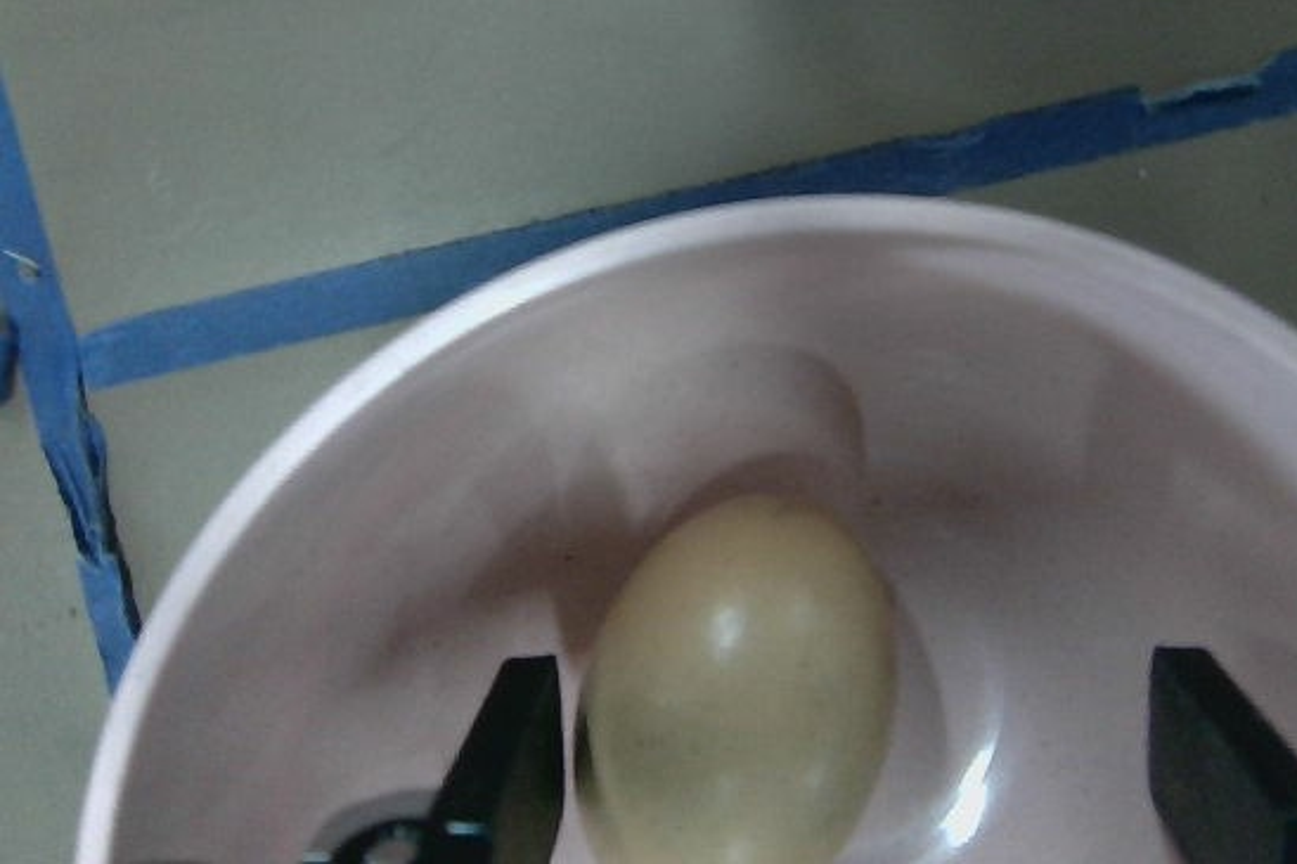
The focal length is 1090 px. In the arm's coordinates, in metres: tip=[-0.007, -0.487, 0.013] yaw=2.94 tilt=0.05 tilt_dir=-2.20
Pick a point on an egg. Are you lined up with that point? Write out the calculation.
Egg: pixel (734, 673)
Going straight down, the gripper lands at: (848, 692)
Error right in the picture ≈ -0.016 m
Error up in the picture ≈ 0.011 m
Picture right, in the arm's axes = (cos(yaw), sin(yaw)) = (cos(2.94), sin(2.94)) = (-0.980, 0.200)
Picture up, in the arm's axes = (-sin(yaw), cos(yaw)) = (-0.200, -0.980)
Move = error right × picture right + error up × picture up = -0.016 × (-0.980, 0.200) + 0.011 × (-0.200, -0.980) = (0.013, -0.014) m
Target = tip + move = (-0.007, -0.487) + (0.013, -0.014) = (0.006, -0.501) m
Distance to move = √(0.013² + (-0.014)²) = 0.019 m
Lined up (within 0.02 m)? 0.019 < 0.02, so yes
